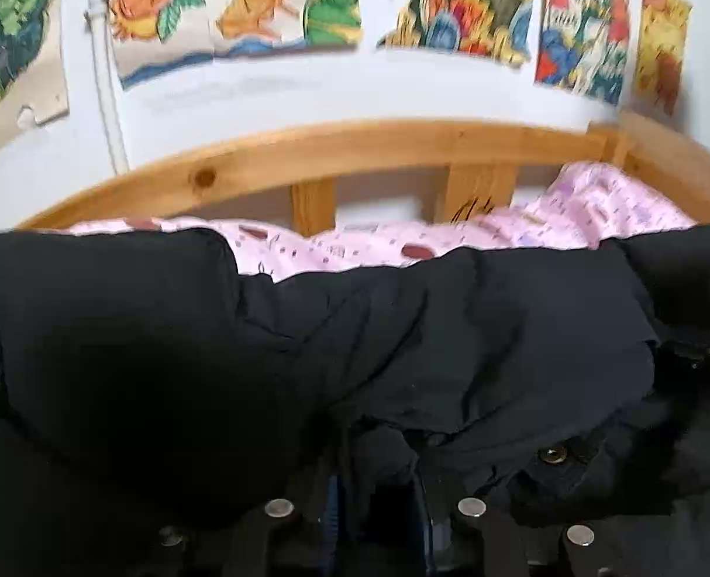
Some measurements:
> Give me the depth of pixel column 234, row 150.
Pixel column 234, row 150 sits about 31.0 cm away.
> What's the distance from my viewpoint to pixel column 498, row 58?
Pixel column 498, row 58 sits about 39.4 cm away.
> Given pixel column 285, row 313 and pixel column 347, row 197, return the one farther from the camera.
Pixel column 347, row 197 is further away.
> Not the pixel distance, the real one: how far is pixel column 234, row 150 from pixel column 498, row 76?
roughly 36.2 cm
